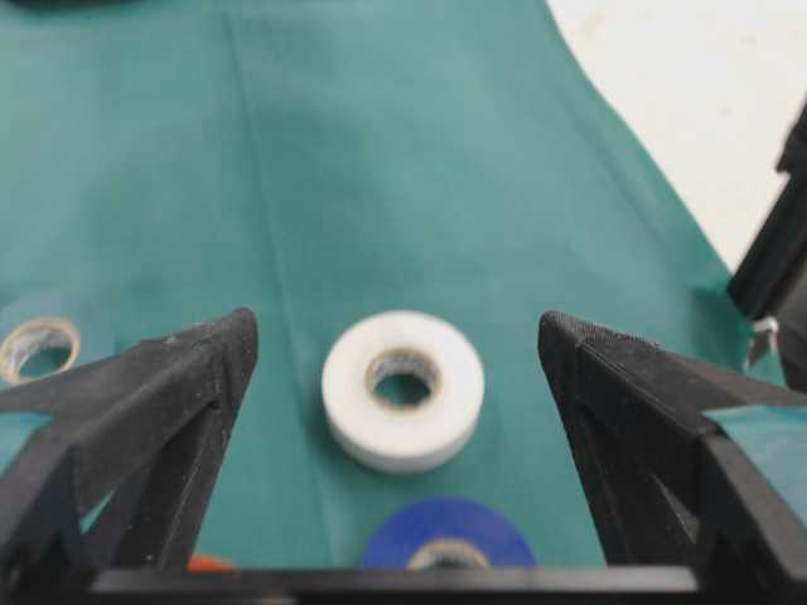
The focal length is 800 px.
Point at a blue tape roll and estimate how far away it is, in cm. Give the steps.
Pixel: (435, 519)
Opposite edges: (375, 533), (515, 531)
Size in pixels = sqrt((515 - 375)**2 + (533 - 531)**2) = 140 px
Physical size ~ 5.9 cm
Depth = focal length * physical size / size in pixels = 800 * 5.9 / 140 = 33.7 cm
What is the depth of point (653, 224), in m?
0.466
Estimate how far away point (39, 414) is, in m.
0.103
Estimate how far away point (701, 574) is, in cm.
9.3
